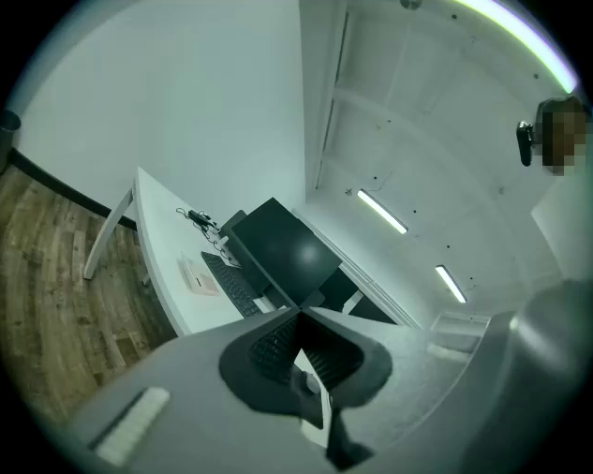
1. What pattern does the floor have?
Brown wood-plank grain
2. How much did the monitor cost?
The photo doesn't show what the monitor cost, so I can't tell.
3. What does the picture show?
A tilted fisheye view, with a gripper in the foreground, of a white-walled room with a white desk holding a dark monitor and a keyboard.
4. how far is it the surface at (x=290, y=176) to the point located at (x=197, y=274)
2.33 meters.
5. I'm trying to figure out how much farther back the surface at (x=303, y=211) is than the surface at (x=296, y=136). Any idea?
1.64 meters.
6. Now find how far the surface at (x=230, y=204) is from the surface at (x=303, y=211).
1.96 meters.
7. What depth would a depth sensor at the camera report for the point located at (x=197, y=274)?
0.34 meters.
